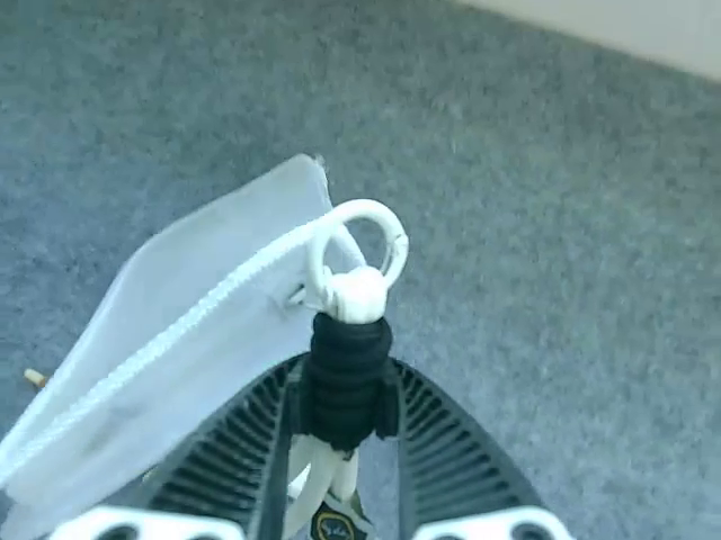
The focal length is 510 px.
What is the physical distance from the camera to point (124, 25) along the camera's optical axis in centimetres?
39.9

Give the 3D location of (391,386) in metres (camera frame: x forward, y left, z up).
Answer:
(0.113, -0.004, -0.026)

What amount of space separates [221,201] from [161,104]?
0.097m

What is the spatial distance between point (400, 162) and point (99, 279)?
0.679ft

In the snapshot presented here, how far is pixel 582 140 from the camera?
35.8 cm

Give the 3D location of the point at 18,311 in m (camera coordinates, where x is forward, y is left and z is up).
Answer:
(0.306, 0.214, -0.024)

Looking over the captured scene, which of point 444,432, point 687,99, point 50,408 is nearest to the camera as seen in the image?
point 444,432

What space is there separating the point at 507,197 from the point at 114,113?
0.284m

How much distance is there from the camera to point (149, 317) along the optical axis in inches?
11.91

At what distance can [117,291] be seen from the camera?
1.018ft

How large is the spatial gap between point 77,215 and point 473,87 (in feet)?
0.947

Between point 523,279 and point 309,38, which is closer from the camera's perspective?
point 523,279

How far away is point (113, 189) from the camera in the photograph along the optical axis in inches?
13.42

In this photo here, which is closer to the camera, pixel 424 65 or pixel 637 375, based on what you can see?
pixel 637 375

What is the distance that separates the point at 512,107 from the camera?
1.209 ft

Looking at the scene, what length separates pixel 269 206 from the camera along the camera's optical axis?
33.5cm

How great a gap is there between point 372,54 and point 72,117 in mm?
223

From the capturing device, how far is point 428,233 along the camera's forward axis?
0.329m

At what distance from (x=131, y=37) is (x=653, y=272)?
1.355 feet

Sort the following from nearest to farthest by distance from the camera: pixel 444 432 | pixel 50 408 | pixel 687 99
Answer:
pixel 444 432 → pixel 50 408 → pixel 687 99

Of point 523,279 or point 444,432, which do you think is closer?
point 444,432

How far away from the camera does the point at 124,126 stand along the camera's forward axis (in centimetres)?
36.1

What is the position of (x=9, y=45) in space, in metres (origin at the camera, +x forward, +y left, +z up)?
(0.392, 0.285, 0.176)
